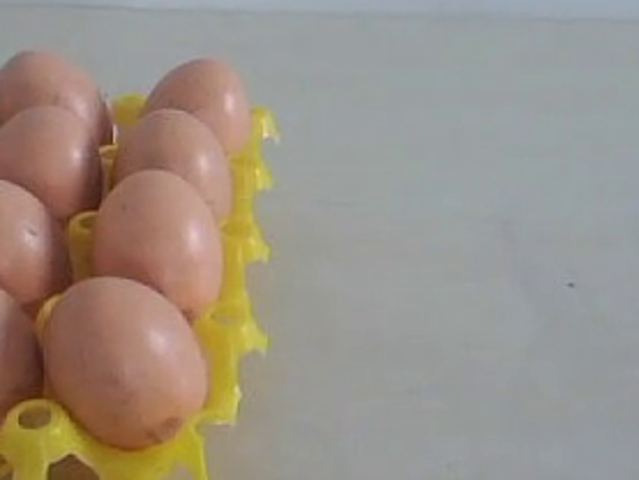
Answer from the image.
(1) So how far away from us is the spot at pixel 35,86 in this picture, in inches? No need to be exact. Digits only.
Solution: 17
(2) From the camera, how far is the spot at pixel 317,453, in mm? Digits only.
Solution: 361
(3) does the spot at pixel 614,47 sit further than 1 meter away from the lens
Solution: nope
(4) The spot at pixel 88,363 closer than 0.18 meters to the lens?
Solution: nope
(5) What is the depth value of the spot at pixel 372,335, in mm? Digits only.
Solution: 416
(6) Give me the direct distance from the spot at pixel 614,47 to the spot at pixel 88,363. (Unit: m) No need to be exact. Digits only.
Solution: 0.44
